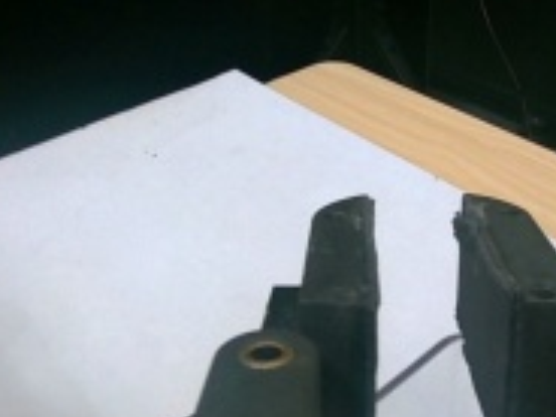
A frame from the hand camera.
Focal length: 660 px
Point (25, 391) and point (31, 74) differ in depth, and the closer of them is point (25, 391).
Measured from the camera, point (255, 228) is 34.3 cm away.
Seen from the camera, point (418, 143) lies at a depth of 43.1 cm.
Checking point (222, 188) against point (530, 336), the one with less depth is point (530, 336).
